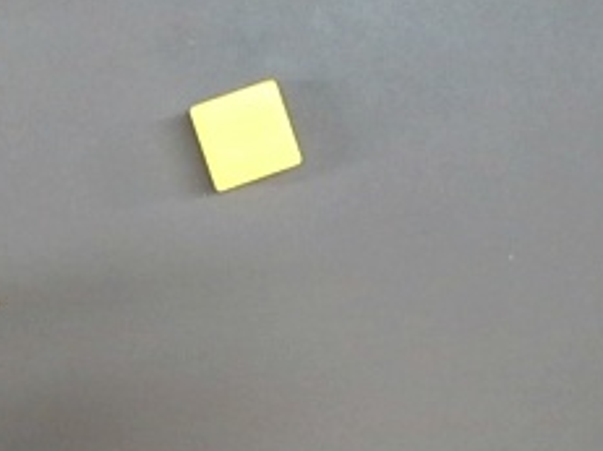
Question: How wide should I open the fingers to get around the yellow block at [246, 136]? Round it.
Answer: Just about 2 in.

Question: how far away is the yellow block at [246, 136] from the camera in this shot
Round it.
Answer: The yellow block at [246, 136] sits about 22 in away.

